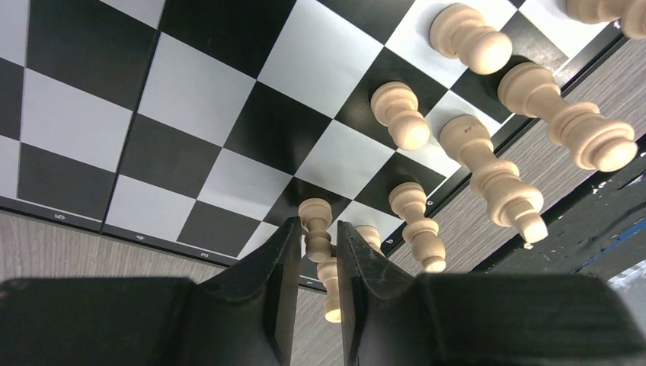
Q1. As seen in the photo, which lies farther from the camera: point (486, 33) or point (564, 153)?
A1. Point (564, 153)

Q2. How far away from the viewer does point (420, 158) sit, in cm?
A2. 14.3 cm

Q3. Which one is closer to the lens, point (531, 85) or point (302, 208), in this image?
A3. Point (531, 85)

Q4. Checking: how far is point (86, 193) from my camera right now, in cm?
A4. 13.8 cm

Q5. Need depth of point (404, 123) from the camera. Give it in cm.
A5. 10.3 cm

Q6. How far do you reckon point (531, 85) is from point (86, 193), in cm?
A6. 17.7 cm

